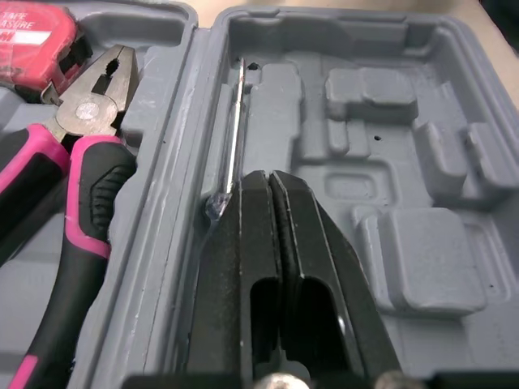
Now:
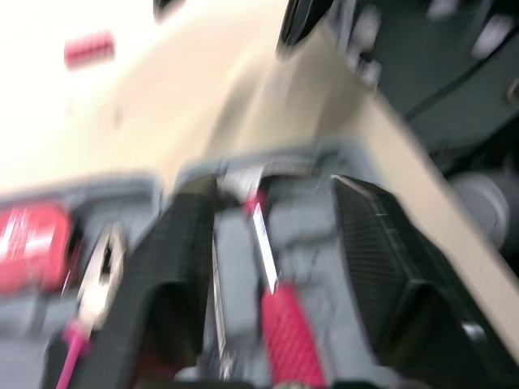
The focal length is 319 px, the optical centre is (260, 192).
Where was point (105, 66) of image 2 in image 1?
out of view
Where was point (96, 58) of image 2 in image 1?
out of view
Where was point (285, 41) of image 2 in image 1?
out of view
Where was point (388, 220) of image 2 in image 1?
on the gripper
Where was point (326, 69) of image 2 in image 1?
out of view
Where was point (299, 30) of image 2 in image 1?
out of view
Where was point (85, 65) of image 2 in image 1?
out of view
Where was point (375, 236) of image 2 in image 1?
on the gripper
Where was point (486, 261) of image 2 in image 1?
out of view
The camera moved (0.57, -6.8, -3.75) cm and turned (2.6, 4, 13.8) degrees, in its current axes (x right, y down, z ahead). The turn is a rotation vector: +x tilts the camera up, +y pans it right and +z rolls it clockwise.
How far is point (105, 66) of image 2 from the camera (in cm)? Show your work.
In image 1: out of view, so can't triangulate
Depth ≈ 31.7 cm
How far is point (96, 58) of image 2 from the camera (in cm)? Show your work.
In image 1: out of view, so can't triangulate
Depth ≈ 32.7 cm
